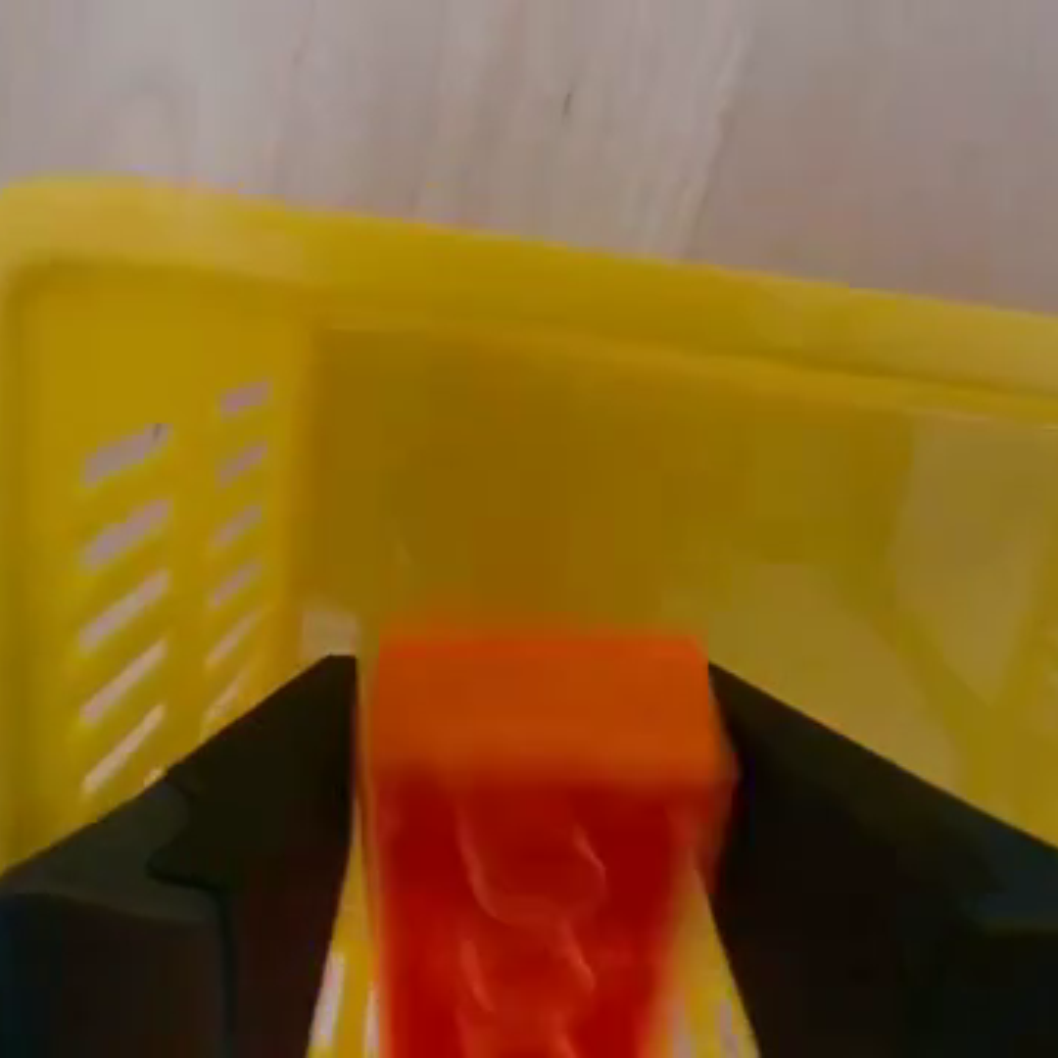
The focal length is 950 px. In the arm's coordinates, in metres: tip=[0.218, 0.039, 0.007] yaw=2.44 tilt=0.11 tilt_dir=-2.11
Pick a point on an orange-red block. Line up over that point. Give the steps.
Orange-red block: at (539, 774)
Where the gripper would land: (522, 703)
Gap right in the image ≈ -0.001 m
Gap up in the image ≈ 0.006 m (measured parallel to the ground, though from here the point appears below the landing spot)
Image right, in the arm's axes = (cos(yaw), sin(yaw)) = (cos(2.44), sin(2.44)) = (-0.764, 0.645)
Image up, in the arm's axes = (-sin(yaw), cos(yaw)) = (-0.645, -0.764)
Move = gap right × image right + gap up × image up = -0.001 × (-0.764, 0.645) + 0.006 × (-0.645, -0.764) = (-0.003, -0.005) m
Goal = tip + move = (0.218, 0.039) + (-0.003, -0.005) = (0.215, 0.034) m
Distance to move = √((-0.003)² + (-0.005)²) = 0.006 m
Lined up before the move (within 0.02 m)? 0.006 < 0.02, so yes
